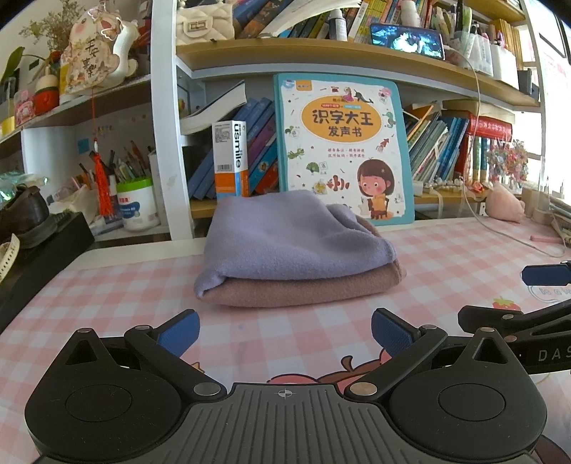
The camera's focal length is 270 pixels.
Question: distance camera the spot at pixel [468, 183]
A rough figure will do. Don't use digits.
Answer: Fifty-three centimetres.

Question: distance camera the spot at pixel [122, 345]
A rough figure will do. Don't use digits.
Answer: Eight centimetres.

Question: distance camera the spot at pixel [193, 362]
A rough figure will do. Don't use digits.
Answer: Eighteen centimetres.

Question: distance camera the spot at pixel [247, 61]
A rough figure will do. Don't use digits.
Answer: Forty-two centimetres.

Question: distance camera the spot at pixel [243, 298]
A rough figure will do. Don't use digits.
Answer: Twenty-four centimetres.

